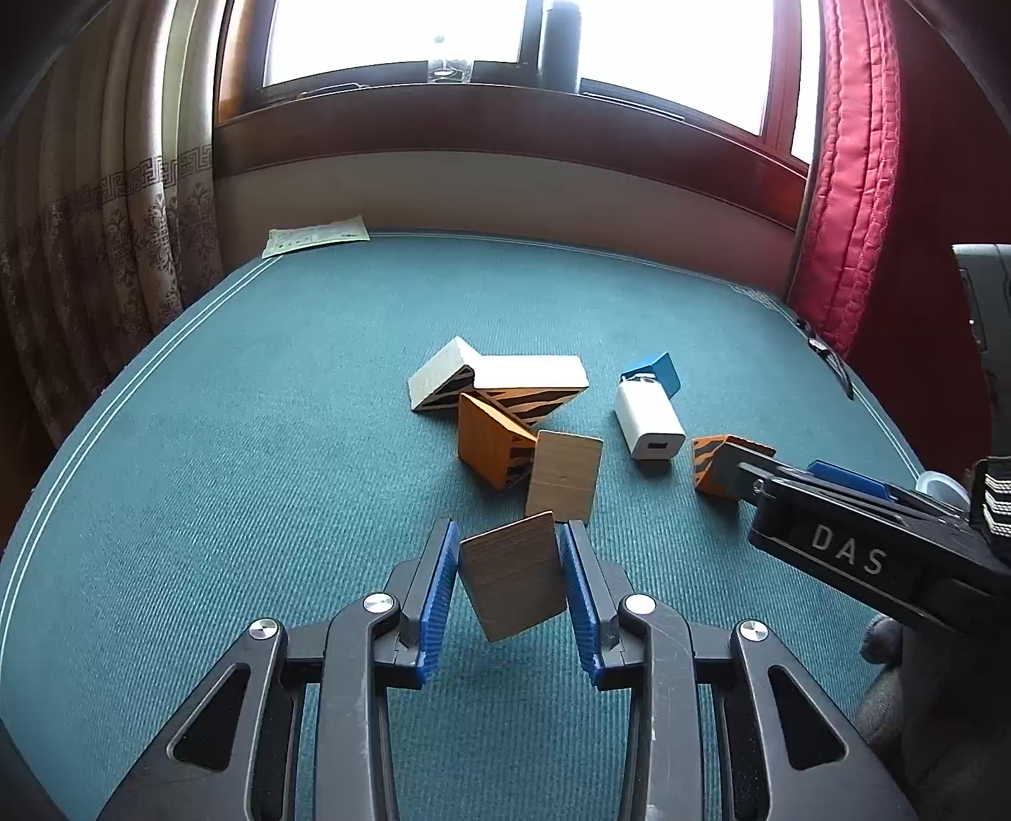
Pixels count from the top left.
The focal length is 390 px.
is the plain wooden block at (567, 460) thinner than 4 centimeters across
True or false? Answer: true
the depth at the white charger in centimeters? Leave out the unit. Answer: 19.1
